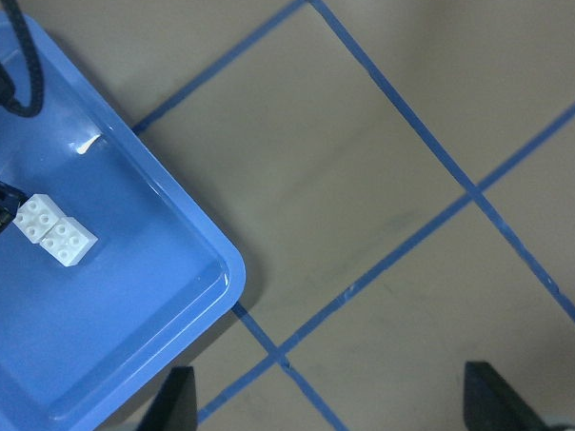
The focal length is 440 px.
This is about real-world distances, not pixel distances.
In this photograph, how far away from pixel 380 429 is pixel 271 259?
0.622 feet

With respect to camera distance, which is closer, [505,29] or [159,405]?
[159,405]

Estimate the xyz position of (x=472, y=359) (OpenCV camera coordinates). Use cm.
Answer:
(17.3, 13.5, 41.2)

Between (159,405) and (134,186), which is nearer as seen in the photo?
(159,405)

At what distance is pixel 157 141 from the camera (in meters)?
0.414

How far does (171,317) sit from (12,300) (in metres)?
0.150

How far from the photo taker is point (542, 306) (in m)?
0.410

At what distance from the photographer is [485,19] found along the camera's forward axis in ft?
1.339

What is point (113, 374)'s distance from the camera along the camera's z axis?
413mm

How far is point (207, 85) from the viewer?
0.413 metres

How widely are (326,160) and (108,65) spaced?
0.222 metres

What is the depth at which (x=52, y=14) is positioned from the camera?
41.5 centimetres

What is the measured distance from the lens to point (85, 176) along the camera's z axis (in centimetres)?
41.4

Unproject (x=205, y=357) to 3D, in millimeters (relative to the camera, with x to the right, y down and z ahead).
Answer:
(-77, 133, 415)

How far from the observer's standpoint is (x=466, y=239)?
41.0 centimetres

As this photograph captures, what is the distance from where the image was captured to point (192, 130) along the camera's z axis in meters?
0.414

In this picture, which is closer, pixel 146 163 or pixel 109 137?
pixel 146 163

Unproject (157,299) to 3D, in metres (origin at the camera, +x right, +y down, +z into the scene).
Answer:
(-0.121, 0.078, 0.415)

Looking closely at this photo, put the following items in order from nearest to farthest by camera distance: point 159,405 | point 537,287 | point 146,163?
point 159,405, point 146,163, point 537,287

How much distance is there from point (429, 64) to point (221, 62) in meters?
0.194

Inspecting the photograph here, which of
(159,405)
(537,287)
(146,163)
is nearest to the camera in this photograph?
(159,405)

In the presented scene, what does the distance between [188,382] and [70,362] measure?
0.340m

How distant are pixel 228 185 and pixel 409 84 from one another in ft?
0.633
